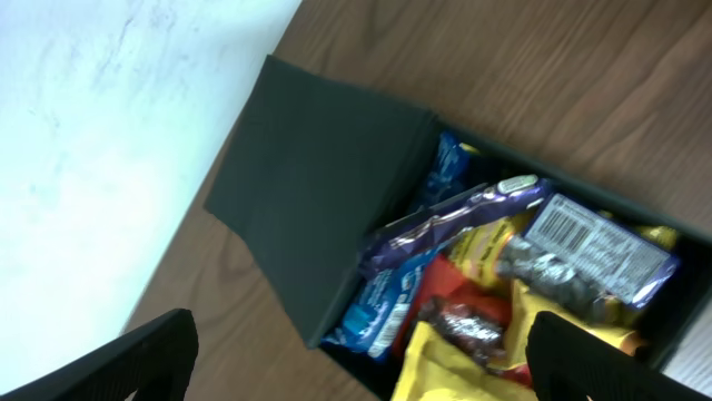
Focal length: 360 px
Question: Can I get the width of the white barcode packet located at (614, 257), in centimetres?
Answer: That'd be about 3.7 centimetres.

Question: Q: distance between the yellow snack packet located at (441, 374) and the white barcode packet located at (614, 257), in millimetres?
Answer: 130 millimetres or so.

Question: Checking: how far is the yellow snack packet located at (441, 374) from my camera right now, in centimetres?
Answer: Close to 23.7 centimetres.

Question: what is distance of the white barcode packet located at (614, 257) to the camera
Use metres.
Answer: That's 0.215 metres.

